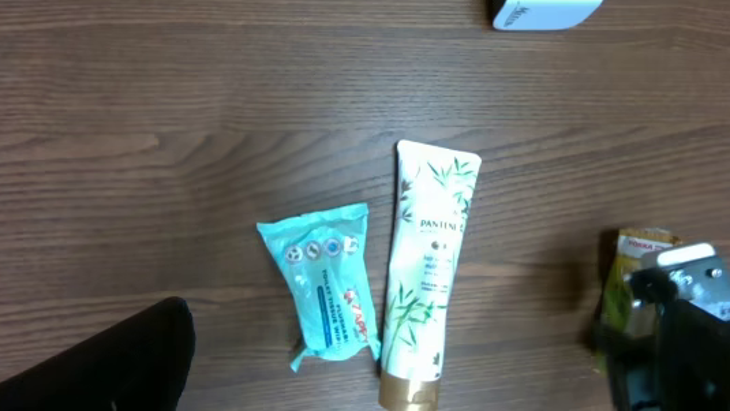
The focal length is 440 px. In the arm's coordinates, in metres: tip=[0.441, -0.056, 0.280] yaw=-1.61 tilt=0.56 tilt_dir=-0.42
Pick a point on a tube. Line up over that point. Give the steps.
Tube: at (438, 169)
Spot straight below the gripper: (340, 227)
Error right in the picture ≈ 0.081 m
Error up in the picture ≈ 0.048 m
Picture right, in the arm's axes = (cos(yaw), sin(yaw)) = (cos(-1.61), sin(-1.61)) = (-0.039, -0.999)
Picture up, in the arm's axes = (-sin(yaw), cos(yaw)) = (0.999, -0.039)
Move = error right · picture right + error up · picture up = 0.081 · (-0.039, -0.999) + 0.048 · (0.999, -0.039) = (0.045, -0.083) m
Target = tip + move = (0.441, -0.056) + (0.045, -0.083) = (0.486, -0.139) m
Distance to move = √(0.045² + (-0.083)²) = 0.094 m
Already lined up (within 0.02 m)? 0.094 ≥ 0.02, so no
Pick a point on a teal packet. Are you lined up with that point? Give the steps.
Teal packet: at (314, 241)
Spot straight below the gripper: (340, 227)
Error right in the picture ≈ -0.020 m
Error up in the picture ≈ -0.010 m
Picture right, in the arm's axes = (cos(yaw), sin(yaw)) = (cos(-1.61), sin(-1.61)) = (-0.039, -0.999)
Picture up, in the arm's axes = (-sin(yaw), cos(yaw)) = (0.999, -0.039)
Move = error right · picture right + error up · picture up = -0.020 · (-0.039, -0.999) + (-0.010) · (0.999, -0.039) = (-0.009, 0.020) m
Target = tip + move = (0.441, -0.056) + (-0.009, 0.020) = (0.432, -0.036) m
Distance to move = √((-0.009)² + 0.020²) = 0.022 m
Lined up (within 0.02 m)? 0.022 ≥ 0.02, so no
